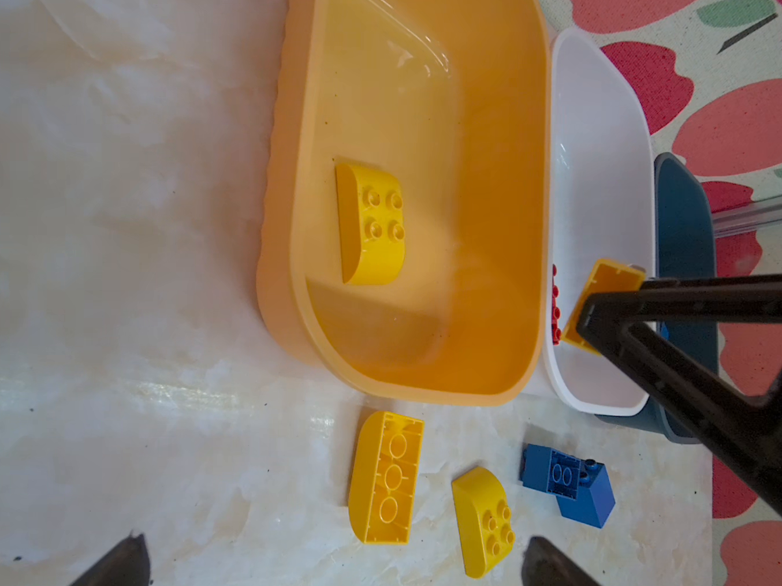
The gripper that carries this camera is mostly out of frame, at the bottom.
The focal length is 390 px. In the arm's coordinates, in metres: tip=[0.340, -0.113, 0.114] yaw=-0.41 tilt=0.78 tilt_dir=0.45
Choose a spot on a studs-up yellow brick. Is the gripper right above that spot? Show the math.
Studs-up yellow brick: at (371, 198)
Where the gripper would land: (210, 470)
Error right in the image ≈ 0.074 m
Error up in the image ≈ 0.130 m
Image right, in the arm's axes = (cos(yaw), sin(yaw)) = (cos(-0.41), sin(-0.41)) = (0.917, -0.399)
Image up, in the arm's axes = (-sin(yaw), cos(yaw)) = (0.399, 0.917)
Move = error right · image right + error up · image up = 0.074 · (0.917, -0.399) + 0.130 · (0.399, 0.917) = (0.120, 0.090) m
Target = tip + move = (0.340, -0.113) + (0.120, 0.090) = (0.460, -0.023) m
Distance to move = √(0.120² + 0.090²) = 0.150 m
Lined up (within 0.02 m)? 0.150 ≥ 0.02, so no
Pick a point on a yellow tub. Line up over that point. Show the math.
Yellow tub: at (413, 82)
Where the gripper would land: (210, 470)
Error right in the image ≈ 0.127 m
Error up in the image ≈ 0.225 m
Image right, in the arm's axes = (cos(yaw), sin(yaw)) = (cos(-0.41), sin(-0.41)) = (0.917, -0.399)
Image up, in the arm's axes = (-sin(yaw), cos(yaw)) = (0.399, 0.917)
Move = error right · image right + error up · image up = 0.127 · (0.917, -0.399) + 0.225 · (0.399, 0.917) = (0.206, 0.156) m
Target = tip + move = (0.340, -0.113) + (0.206, 0.156) = (0.546, 0.043) m
Distance to move = √(0.206² + 0.156²) = 0.258 m
Lined up before moving (within 0.02 m)? 0.258 ≥ 0.02, so no
